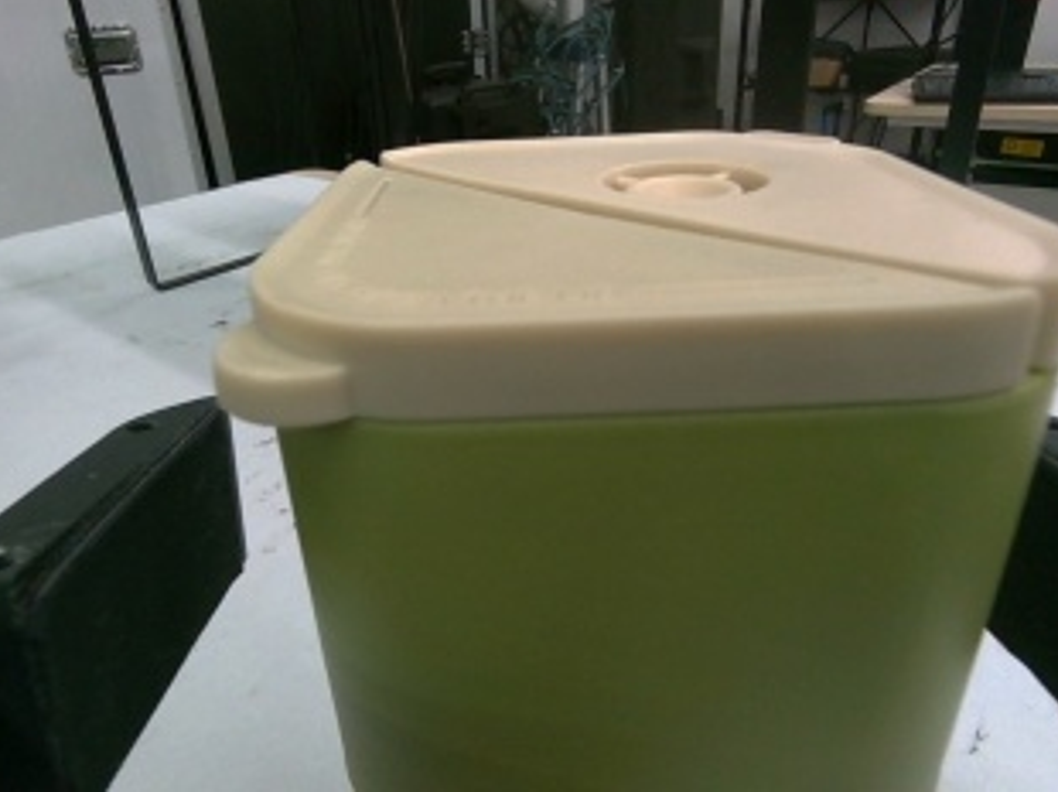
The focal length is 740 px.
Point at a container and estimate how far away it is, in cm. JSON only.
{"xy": [643, 366], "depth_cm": 4.3}
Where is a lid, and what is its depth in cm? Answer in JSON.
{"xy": [462, 302], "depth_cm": 4.6}
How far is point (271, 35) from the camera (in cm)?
196.2
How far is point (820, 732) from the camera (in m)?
0.055
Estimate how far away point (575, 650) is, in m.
0.052
